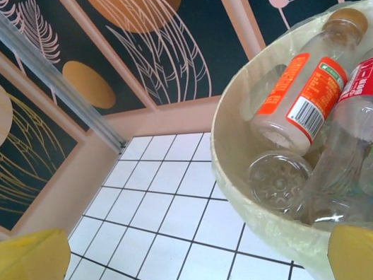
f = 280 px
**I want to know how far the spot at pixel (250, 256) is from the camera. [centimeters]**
about 47.9 centimeters

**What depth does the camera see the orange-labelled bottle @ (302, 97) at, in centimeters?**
about 24.1 centimeters

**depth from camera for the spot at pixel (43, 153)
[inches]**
about 32.2 inches

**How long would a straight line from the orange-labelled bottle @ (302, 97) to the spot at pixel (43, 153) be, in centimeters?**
about 78.0 centimeters

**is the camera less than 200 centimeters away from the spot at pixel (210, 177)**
yes

